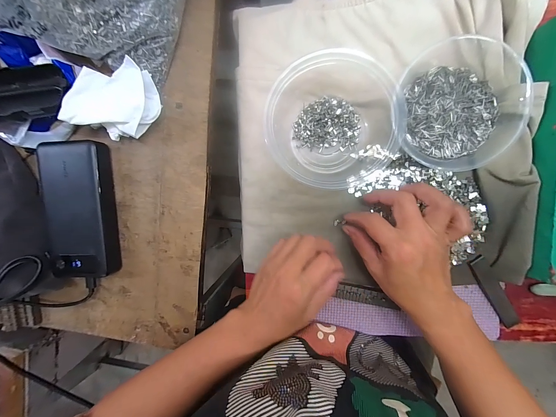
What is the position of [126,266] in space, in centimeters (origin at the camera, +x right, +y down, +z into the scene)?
(-18.8, 7.2, 29.7)

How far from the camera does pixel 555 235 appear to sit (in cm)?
22.8

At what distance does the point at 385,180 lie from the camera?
0.280 meters

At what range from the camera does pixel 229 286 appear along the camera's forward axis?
0.413 metres

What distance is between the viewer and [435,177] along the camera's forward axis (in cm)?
27.4

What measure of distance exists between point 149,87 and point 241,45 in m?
0.125

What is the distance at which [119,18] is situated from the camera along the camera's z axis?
222 mm

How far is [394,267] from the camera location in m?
0.221

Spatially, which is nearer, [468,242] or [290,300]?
[290,300]

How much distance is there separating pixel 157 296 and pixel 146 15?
11.85 inches

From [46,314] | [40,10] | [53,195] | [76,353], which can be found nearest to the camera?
[40,10]

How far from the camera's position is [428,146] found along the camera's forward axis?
0.823ft

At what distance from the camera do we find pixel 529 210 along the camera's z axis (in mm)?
244

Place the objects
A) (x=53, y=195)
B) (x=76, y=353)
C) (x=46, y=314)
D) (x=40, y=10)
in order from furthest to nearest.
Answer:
(x=76, y=353) > (x=46, y=314) > (x=53, y=195) > (x=40, y=10)

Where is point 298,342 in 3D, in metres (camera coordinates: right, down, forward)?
(0.021, 0.143, 0.254)

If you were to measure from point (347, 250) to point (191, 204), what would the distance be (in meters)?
0.195

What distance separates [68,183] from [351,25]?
0.370 metres

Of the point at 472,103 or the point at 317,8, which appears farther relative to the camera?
the point at 317,8

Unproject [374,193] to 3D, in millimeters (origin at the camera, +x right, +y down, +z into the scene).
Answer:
(103, -16, 253)

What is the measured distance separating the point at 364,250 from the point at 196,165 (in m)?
0.212

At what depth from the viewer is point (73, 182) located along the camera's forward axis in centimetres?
26.3

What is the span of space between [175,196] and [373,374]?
299 millimetres
